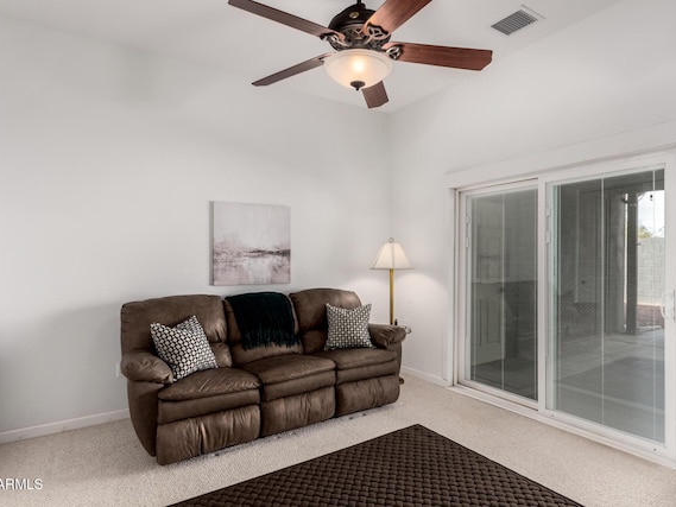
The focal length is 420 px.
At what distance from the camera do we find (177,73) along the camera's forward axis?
3.81m

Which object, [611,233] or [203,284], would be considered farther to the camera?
[203,284]

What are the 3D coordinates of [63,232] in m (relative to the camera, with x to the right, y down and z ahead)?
(-2.14, -0.17, 3.31)

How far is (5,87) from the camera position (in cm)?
312

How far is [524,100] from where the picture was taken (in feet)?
11.9

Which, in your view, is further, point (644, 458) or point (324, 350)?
point (324, 350)

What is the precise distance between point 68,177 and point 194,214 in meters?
1.00

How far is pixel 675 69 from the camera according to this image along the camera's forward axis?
2.69m

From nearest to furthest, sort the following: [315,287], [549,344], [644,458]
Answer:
1. [644,458]
2. [549,344]
3. [315,287]

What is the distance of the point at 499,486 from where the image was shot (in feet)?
6.78

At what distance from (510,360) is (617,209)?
161cm

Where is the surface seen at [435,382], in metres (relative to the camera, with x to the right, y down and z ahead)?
(1.03, 1.37, 4.48)

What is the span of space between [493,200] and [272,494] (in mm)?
3206

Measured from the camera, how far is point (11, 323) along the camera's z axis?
10.3 ft

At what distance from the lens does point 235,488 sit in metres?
2.15

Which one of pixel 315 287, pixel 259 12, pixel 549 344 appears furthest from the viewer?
pixel 315 287

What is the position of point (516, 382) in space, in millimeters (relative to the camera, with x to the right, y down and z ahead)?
(1621, 1178, 3851)

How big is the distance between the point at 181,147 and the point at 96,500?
275 centimetres

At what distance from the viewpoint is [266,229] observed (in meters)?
4.25

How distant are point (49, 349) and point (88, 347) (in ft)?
0.85

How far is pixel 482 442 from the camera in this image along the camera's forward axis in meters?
3.07

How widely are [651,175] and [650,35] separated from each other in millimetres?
921

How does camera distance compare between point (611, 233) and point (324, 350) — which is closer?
point (611, 233)
